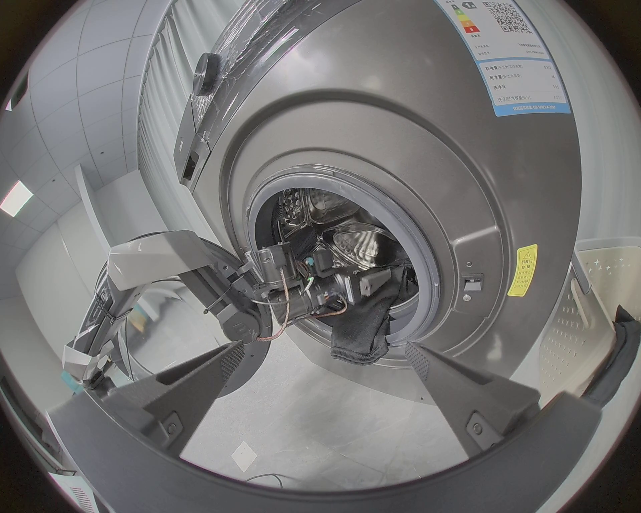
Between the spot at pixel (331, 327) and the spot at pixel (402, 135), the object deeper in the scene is the spot at pixel (331, 327).
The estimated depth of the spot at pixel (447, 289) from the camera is 0.153 metres.
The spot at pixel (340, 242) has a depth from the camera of 0.617 metres.
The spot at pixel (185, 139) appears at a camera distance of 0.226 metres.
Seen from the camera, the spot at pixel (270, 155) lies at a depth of 0.180 metres.
